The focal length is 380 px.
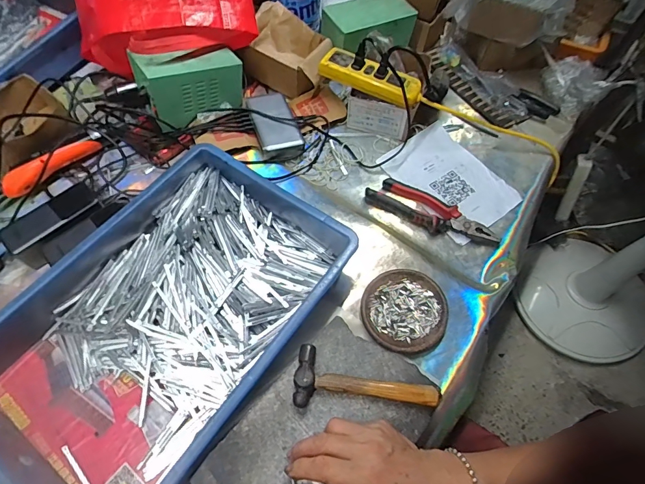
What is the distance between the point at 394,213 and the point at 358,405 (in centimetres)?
30.3

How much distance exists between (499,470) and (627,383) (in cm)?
87.5

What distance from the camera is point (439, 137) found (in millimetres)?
689

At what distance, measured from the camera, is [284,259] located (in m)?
0.54

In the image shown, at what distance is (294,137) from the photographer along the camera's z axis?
0.65 meters

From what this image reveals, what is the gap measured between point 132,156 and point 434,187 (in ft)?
1.69

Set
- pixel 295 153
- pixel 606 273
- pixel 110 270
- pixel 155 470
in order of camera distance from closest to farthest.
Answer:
pixel 155 470 < pixel 110 270 < pixel 295 153 < pixel 606 273

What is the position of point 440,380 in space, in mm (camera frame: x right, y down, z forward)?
(149, 175, 484)

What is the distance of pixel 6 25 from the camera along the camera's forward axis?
0.78m

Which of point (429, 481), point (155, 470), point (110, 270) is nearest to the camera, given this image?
point (429, 481)

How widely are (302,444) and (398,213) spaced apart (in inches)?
14.32

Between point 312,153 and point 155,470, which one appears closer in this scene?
point 155,470

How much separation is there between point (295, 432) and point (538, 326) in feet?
2.86

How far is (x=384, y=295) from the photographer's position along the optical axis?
1.741 feet

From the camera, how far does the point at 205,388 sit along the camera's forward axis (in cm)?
45.5

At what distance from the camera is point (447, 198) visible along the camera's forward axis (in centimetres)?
63.3

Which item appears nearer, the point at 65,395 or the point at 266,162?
the point at 65,395

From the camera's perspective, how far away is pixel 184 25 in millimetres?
603

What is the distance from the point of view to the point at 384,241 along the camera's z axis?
1.917ft

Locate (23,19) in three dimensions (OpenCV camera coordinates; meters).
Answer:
(-0.612, -0.454, 0.783)

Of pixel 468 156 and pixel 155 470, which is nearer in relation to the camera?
pixel 155 470

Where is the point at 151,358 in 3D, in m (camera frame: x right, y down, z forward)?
(-0.211, 0.144, 0.472)

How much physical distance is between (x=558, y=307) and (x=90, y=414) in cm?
108.0
